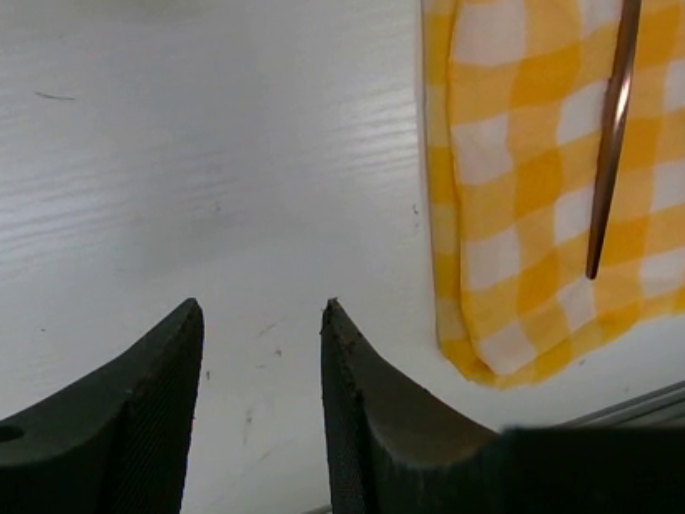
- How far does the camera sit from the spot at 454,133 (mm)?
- Approx. 252 millimeters.
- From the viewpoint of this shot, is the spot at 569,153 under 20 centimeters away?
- No.
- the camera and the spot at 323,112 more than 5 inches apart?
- Yes.
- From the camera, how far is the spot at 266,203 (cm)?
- Approx. 25.0 centimeters.
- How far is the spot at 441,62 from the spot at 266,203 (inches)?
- Approx. 3.3 inches.
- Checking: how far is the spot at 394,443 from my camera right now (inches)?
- Approx. 2.8 inches.
